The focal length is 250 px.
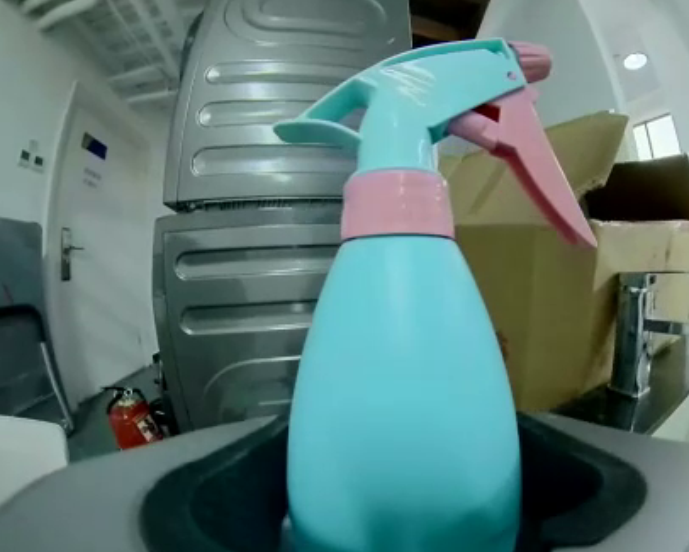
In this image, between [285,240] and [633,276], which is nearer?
[633,276]

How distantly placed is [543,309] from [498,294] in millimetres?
91

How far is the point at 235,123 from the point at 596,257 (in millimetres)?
598

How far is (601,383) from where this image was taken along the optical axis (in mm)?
250

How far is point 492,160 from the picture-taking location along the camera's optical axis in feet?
1.64

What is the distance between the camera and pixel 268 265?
0.44 meters

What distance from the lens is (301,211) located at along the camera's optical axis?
44.5cm

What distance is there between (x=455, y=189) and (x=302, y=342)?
49.6 cm

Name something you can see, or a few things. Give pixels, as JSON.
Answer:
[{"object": "spray bottle", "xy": [403, 423]}]

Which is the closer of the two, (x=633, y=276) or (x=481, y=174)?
(x=633, y=276)

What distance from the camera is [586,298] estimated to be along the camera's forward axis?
0.793ft

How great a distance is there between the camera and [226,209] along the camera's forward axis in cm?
43.5

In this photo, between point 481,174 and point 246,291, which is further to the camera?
point 481,174

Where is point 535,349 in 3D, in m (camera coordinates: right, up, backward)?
(0.287, -0.110, -0.311)

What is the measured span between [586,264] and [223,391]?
0.61 m

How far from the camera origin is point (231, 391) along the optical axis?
435 mm

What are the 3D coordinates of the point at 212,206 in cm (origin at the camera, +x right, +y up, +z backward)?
(-23.1, 12.1, -43.4)

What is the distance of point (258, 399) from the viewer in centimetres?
44.2
